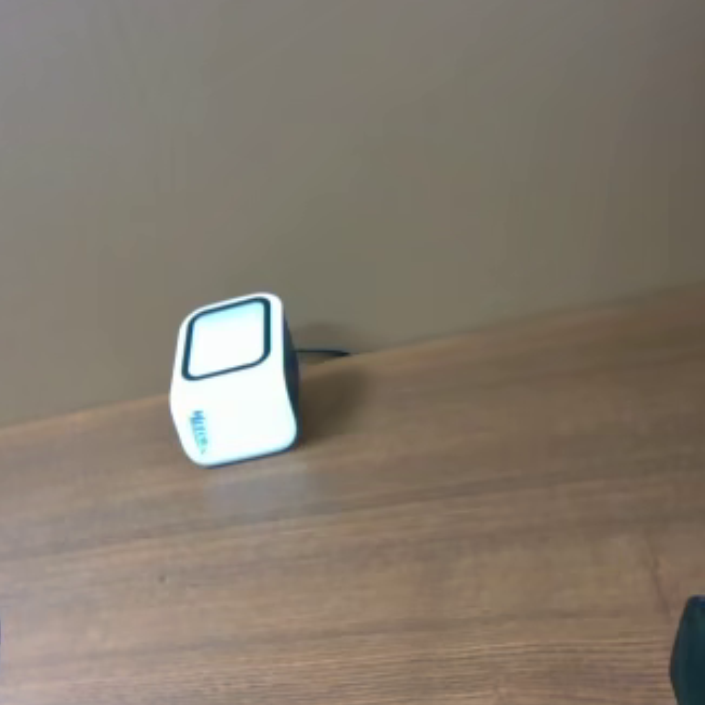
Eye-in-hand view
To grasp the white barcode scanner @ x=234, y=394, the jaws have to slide left.
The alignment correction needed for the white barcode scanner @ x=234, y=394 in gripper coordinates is 8 cm to the left and 16 cm down.
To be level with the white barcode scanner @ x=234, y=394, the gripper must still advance 38 cm.
